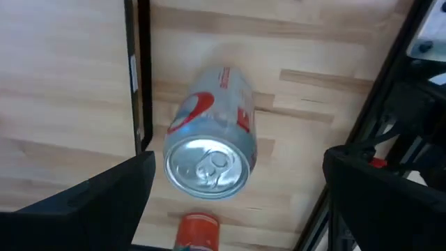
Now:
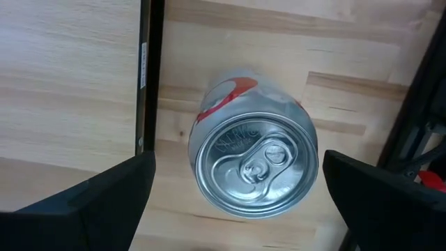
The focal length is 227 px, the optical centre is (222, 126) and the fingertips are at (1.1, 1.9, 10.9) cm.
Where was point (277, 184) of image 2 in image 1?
[222, 179]
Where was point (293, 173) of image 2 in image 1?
[233, 173]
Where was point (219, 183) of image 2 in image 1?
[183, 178]
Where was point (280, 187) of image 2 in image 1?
[225, 181]
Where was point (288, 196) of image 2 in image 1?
[232, 187]
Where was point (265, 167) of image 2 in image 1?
[213, 169]
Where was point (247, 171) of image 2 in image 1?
[200, 171]
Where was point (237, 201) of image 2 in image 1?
[197, 188]
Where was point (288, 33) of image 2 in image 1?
[263, 36]
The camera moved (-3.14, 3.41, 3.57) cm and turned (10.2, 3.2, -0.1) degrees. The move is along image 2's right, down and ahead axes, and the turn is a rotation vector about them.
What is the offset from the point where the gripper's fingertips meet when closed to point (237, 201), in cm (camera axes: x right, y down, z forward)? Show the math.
Match in image 1: (197, 188)
Lens distortion: small
Corrected for the turn = (197, 188) rotated by (-10.2, -3.2, 0.1) degrees = (182, 235)
Parallax in x = 182 - 237 = -55 px
Pixels from centre = 182 - 222 = -40 px
Depth = (focal length × move right - pixels from centre × move ahead) / parallax = (227 × (-3.14) - (-40) × 3.57) / (-55) = (-712.78 - (-142.8)) / (-55) = -569.98 / (-55) = 10.4 cm
Right of the camera = (x - centre x) × depth / focal length = (237 - 222) × 10.4 / 227 = 0.7 cm
Down from the camera = (y - centre y) × depth / focal length = (201 - 126) × 10.4 / 227 = 3.4 cm
From the fingertips = (right, down, depth) - fingertips = (0.7, 3.4, 10.4) - (1.1, 1.9, 10.9) = (-0.4, 1.5, -0.5) cm
Between the fingers? maybe
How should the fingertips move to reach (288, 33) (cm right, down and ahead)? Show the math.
Match in image 1: (263, 36)
Lens distortion: small
Corrected for the turn = (263, 36) rotated by (-10.2, -3.2, 0.1) degrees = (248, 81)
Parallax in y = 81 - 33 = 48 px
Pixels from centre = 81 - 126 = -45 px
Depth = (focal length × move down - pixels from centre × move ahead) / parallax = (227 × 3.41 - (-45) × 3.57) / 48 = (774.07 - (-160.65)) / 48 = 934.72 / 48 = 19.5 cm
Right of the camera = (x - centre x) × depth / focal length = (288 - 222) × 19.5 / 227 = 5.7 cm
Down from the camera = (y - centre y) × depth / focal length = (33 - 126) × 19.5 / 227 = -8.0 cm
From the fingertips = (right, down, depth) - fingertips = (5.7, -8.0, 19.5) - (1.1, 1.9, 10.9) = (4.6, -9.9, 8.6) cm
Between the fingers? no
